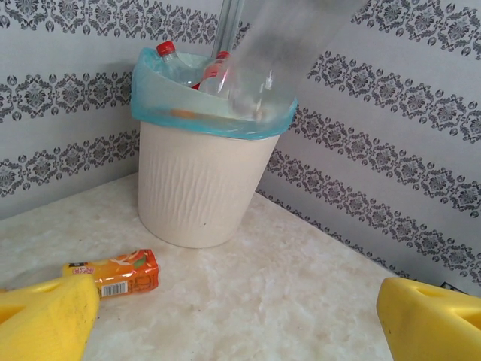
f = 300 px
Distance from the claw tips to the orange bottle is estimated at 365 mm.
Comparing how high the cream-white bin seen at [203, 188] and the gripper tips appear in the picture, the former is higher.
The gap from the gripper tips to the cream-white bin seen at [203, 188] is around 391 mm.
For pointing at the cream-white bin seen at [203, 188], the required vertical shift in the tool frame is down.
